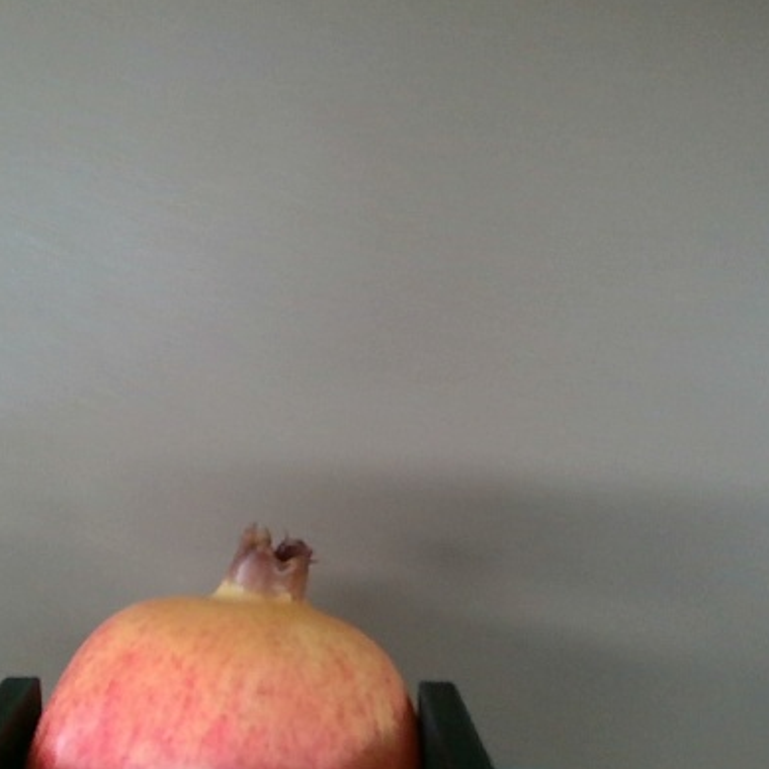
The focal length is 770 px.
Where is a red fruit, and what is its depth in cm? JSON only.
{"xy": [226, 744], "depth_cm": 11.7}
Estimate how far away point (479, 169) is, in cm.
25.0
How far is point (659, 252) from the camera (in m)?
0.249
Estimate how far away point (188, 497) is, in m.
0.258
